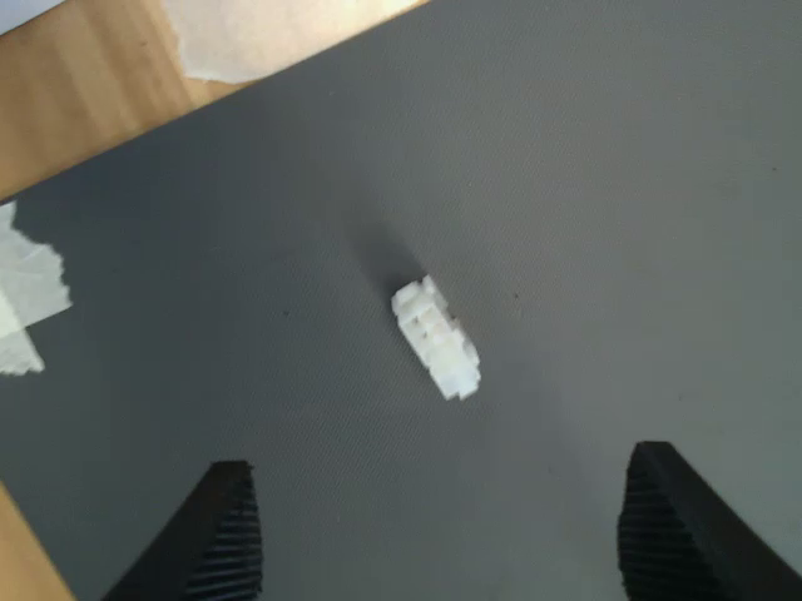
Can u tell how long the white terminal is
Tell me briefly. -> Estimated 3.2 cm.
